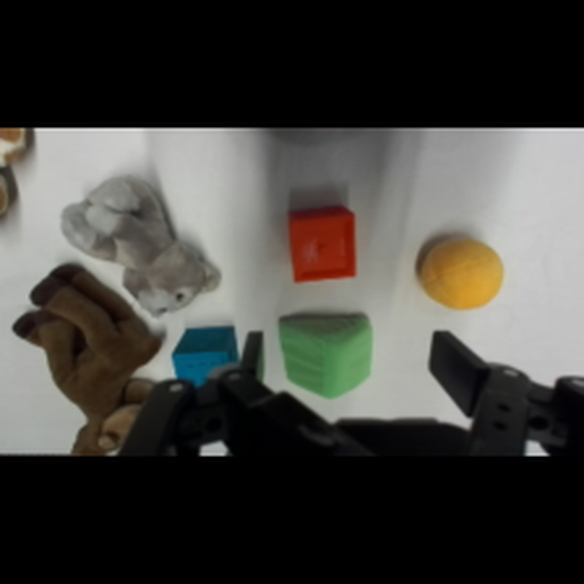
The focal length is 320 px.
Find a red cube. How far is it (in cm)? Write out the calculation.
Position in the image: (321, 243)
Edges: (290, 245), (352, 241)
Apparent size = sqrt((352 - 290)^2 + (245 - 241)^2) = 62 px
Physical size: about 5.5 cm
Depth = focal length * physical size / apparent size = 320 * 5.5 / 62 = 28.4 cm
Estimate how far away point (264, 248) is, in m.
0.330
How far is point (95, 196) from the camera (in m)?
0.268
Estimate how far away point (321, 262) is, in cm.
28.7
